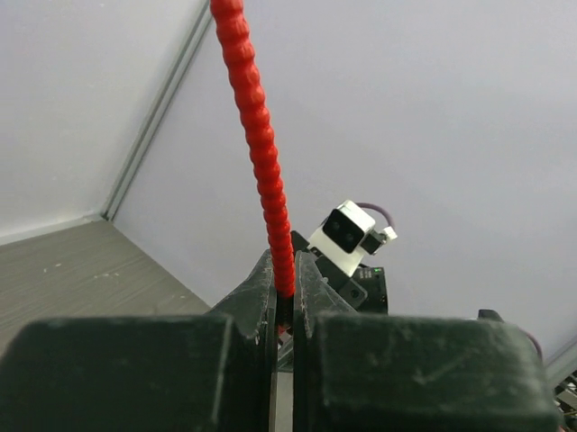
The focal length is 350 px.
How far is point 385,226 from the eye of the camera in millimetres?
753

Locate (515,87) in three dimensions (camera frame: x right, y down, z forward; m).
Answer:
(0.416, -0.238, 0.642)

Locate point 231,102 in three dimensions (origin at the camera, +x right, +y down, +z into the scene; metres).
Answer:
(-0.129, -0.259, 0.792)

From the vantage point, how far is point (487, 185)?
687mm

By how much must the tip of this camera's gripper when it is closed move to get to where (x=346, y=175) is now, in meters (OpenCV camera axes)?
(0.126, -0.106, 0.607)

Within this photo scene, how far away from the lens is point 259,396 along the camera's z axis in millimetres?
64

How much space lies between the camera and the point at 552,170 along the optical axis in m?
0.652

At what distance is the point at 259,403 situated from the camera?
66mm

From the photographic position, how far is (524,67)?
632mm

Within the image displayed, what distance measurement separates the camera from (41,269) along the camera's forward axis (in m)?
0.660

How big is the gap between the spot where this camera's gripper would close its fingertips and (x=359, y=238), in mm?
208

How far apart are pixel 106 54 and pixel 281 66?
1.097 ft

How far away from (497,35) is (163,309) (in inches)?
33.12

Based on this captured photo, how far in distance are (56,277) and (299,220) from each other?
0.497 meters

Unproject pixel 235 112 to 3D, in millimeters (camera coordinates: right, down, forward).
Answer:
(-119, -235, 793)

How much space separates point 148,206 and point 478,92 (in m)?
0.785

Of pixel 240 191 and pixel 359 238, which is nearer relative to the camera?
pixel 359 238

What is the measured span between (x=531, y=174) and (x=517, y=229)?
0.108 metres

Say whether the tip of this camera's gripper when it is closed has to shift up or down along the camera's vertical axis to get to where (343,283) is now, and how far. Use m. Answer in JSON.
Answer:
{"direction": "down", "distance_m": 0.046}

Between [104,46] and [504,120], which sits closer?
[104,46]

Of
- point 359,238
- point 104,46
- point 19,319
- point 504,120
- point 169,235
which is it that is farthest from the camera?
point 169,235

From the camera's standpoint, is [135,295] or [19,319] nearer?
[19,319]

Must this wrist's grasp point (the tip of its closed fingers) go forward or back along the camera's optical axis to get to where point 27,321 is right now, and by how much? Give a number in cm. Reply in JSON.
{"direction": "forward", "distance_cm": 41.4}

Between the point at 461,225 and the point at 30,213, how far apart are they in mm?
873

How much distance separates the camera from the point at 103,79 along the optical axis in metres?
0.652

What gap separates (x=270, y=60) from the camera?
0.751 m

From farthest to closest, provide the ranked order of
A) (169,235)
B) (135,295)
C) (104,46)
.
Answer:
(169,235)
(135,295)
(104,46)
